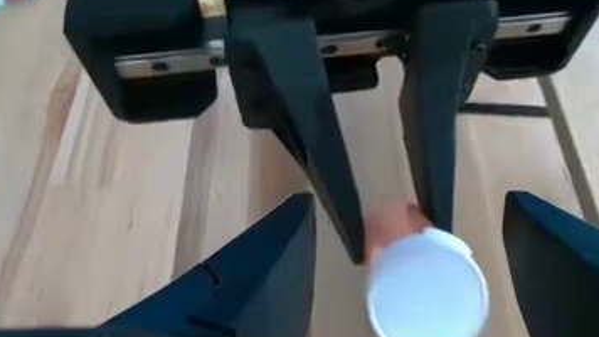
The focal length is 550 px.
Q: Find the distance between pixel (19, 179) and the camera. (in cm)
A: 39 cm
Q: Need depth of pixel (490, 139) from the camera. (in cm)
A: 44 cm
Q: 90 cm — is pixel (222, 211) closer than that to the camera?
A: yes
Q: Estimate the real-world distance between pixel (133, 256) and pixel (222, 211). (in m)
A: 0.06 m
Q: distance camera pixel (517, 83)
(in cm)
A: 48 cm
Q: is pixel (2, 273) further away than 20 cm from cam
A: yes
